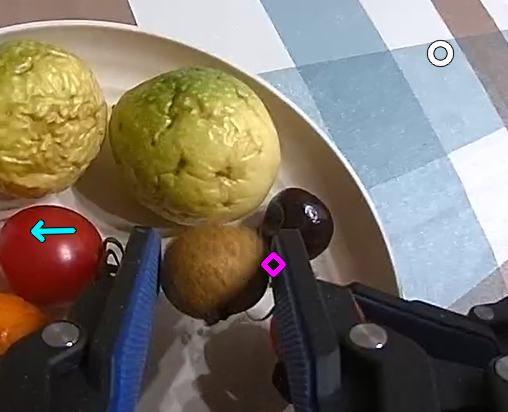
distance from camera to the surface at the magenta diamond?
4.8 inches.
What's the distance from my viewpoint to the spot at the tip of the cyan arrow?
4.8 inches.
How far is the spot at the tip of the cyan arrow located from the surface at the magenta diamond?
2.5 inches.
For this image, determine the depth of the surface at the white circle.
10.4 inches.
